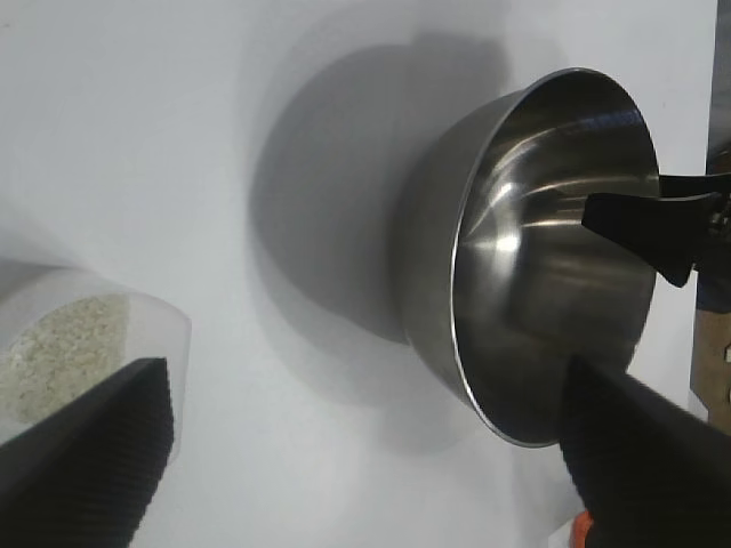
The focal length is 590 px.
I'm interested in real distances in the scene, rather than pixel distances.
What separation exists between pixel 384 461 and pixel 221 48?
266mm

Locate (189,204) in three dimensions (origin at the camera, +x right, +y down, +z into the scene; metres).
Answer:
(-0.083, -0.024, 0.267)

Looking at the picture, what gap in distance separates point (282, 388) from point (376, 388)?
70 mm

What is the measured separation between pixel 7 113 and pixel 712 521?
242mm

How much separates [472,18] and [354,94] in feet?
0.343

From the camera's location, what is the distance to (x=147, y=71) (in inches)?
9.83

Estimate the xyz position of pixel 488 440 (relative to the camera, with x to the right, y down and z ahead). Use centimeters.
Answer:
(8.9, 14.1, 45.9)

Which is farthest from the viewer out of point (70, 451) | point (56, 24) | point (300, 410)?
point (300, 410)

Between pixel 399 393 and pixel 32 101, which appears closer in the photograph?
pixel 32 101

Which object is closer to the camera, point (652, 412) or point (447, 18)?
point (652, 412)

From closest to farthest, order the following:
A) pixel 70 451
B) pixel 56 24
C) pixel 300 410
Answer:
pixel 70 451 → pixel 56 24 → pixel 300 410

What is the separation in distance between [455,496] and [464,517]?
26 millimetres

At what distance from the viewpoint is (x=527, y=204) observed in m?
0.386

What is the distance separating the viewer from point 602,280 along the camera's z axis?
0.382 m

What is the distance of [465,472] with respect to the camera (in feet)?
1.463

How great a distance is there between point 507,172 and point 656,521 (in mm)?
305

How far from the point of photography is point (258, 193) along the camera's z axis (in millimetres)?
290

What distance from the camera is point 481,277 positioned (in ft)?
1.279

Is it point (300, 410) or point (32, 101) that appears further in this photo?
point (300, 410)

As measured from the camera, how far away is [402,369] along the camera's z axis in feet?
1.249

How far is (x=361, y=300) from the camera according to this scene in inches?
13.61

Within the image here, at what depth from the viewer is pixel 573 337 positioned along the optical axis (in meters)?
0.380

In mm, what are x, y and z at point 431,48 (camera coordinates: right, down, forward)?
(34, -123, 345)
